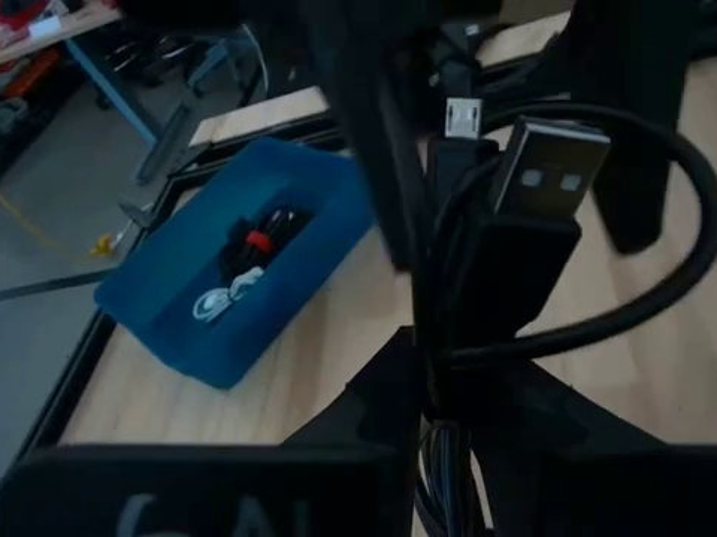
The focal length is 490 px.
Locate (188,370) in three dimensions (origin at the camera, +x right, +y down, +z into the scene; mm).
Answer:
(-139, 85, 416)

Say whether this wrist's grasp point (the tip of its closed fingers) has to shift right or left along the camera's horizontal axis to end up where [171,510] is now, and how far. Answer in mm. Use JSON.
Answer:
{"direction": "left", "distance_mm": 35}

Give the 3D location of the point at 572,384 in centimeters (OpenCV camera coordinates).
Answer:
(15.2, 8.2, 32.7)

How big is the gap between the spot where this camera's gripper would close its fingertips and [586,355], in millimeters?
273

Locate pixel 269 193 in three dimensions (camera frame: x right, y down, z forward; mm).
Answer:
(-109, -94, 621)

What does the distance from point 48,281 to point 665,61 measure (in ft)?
10.235

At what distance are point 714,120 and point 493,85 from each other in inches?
9.17

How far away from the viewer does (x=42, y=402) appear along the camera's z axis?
209.3 centimetres

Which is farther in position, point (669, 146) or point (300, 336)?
point (300, 336)

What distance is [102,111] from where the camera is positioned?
4095 mm

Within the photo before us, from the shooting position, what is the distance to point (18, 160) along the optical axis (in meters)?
4.095

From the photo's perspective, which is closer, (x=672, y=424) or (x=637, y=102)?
(x=637, y=102)

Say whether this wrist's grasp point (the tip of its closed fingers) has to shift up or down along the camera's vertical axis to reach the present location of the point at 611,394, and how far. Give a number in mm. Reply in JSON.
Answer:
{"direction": "down", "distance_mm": 66}

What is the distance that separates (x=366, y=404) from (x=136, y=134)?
3.875 meters

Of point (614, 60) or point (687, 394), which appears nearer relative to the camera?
point (614, 60)

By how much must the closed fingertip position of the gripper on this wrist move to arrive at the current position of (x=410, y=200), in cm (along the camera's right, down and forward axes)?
(-1.2, -3.2, -2.2)

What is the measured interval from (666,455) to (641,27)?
7.8 cm

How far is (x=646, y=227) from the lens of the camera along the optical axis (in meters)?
0.083

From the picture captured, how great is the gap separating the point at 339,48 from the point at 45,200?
390.7cm

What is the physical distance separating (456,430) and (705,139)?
46.4 centimetres

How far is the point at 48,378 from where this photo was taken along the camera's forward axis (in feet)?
7.150

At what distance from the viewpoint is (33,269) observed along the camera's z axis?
2860 millimetres

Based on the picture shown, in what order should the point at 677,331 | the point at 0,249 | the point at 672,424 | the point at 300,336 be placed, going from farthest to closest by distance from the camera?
the point at 0,249 > the point at 300,336 > the point at 677,331 > the point at 672,424

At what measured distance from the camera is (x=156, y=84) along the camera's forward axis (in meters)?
3.910

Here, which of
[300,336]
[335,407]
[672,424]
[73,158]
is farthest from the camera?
[73,158]

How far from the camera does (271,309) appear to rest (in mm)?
449

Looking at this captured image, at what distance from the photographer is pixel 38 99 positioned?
14.675 feet
